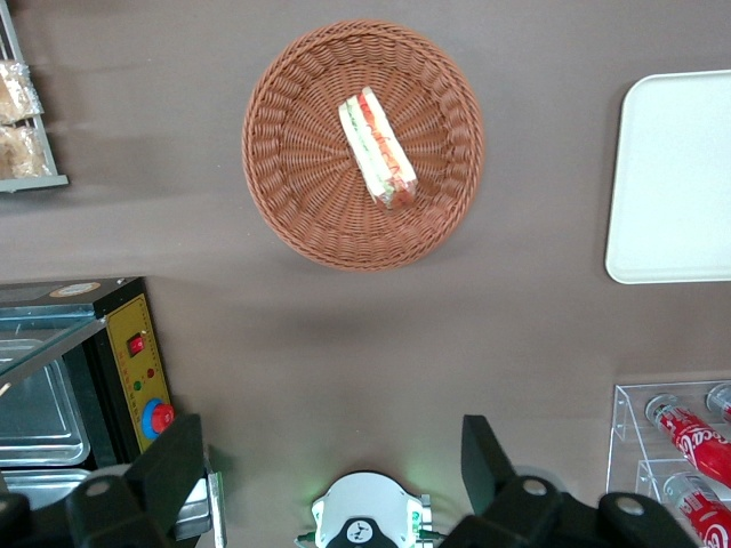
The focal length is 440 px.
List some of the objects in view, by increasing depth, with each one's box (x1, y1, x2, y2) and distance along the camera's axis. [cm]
wrapped sandwich: [339, 87, 417, 210], 47.6 cm
red soda bottle: [645, 394, 731, 487], 55.4 cm
red soda bottle: [664, 473, 731, 548], 57.4 cm
white rectangular tray: [605, 70, 731, 283], 58.3 cm
brown wicker basket: [242, 19, 484, 271], 59.3 cm
clear plastic bin: [607, 380, 731, 538], 68.0 cm

